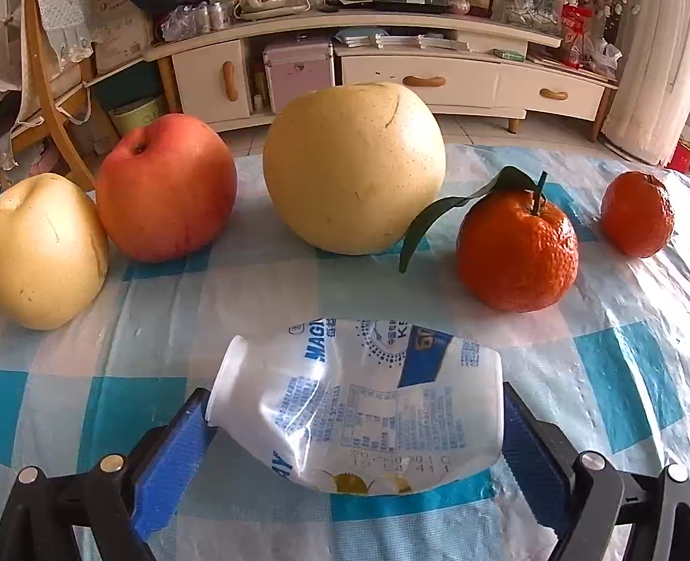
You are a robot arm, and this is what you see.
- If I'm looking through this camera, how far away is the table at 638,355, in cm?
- ~11.6cm
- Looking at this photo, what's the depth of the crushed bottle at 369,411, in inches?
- ~3.6in
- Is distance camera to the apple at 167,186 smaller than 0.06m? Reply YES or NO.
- NO
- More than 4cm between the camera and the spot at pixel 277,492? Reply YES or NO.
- YES
